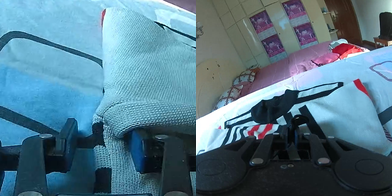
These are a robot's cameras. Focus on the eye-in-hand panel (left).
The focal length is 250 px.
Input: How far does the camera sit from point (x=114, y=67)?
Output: 18.7 centimetres
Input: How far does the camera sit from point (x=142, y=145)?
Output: 10.3 centimetres
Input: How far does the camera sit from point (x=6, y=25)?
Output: 21.3 centimetres
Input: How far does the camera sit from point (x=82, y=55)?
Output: 21.7 centimetres
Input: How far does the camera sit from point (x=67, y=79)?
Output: 18.9 centimetres
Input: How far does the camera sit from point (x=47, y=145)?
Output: 9.8 centimetres
